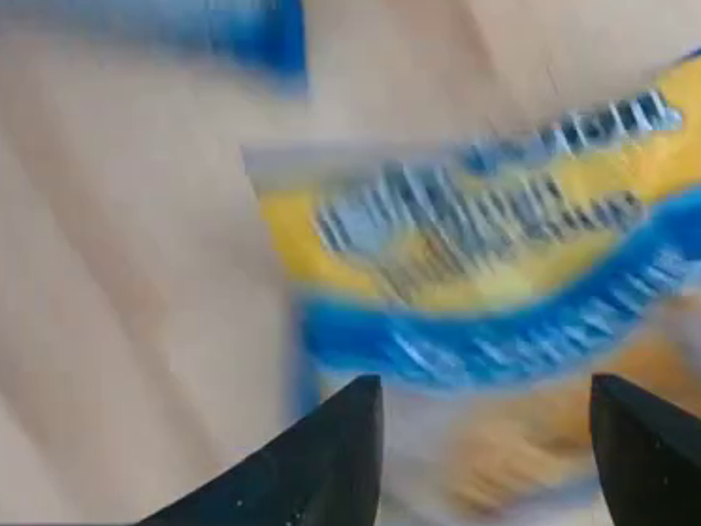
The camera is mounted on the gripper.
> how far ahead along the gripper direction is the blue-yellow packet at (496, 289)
4.2 centimeters
